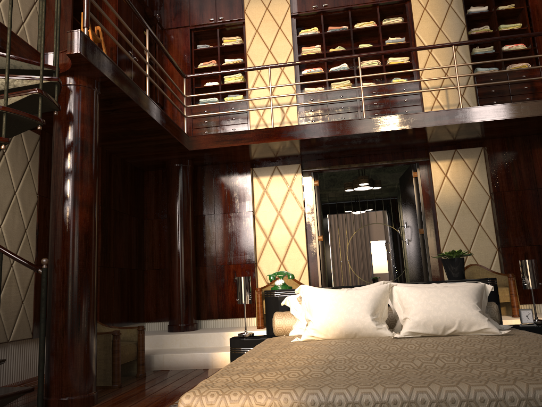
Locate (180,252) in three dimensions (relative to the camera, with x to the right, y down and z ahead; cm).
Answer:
(-100, 55, 522)

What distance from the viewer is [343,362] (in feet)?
5.61

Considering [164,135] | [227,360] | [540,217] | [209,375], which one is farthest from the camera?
[540,217]

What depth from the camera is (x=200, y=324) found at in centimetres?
545

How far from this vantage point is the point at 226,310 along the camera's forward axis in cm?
541

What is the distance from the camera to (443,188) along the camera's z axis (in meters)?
5.38

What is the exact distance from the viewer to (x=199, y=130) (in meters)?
6.02

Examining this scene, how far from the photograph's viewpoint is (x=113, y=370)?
11.7ft

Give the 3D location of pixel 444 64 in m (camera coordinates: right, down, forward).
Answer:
(2.07, -1.65, 5.62)

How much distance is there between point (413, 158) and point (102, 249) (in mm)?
3616

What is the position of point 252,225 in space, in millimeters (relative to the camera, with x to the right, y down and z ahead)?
(-212, 262, 5533)

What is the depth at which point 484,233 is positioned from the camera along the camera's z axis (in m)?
5.22

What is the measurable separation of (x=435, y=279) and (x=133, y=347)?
3345mm

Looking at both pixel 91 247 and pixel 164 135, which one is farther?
pixel 164 135

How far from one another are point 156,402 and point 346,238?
4801 mm

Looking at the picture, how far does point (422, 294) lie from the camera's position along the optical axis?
2.46 m

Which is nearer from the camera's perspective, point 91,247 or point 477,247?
point 91,247

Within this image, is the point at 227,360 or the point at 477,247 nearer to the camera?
the point at 227,360

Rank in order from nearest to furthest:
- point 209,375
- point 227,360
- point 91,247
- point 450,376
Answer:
point 450,376, point 91,247, point 209,375, point 227,360

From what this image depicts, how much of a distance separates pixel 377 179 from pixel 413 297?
189 inches

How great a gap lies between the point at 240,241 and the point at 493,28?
4.07 m

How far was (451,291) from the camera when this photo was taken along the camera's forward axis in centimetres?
244

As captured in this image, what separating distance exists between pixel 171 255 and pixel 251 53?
275cm
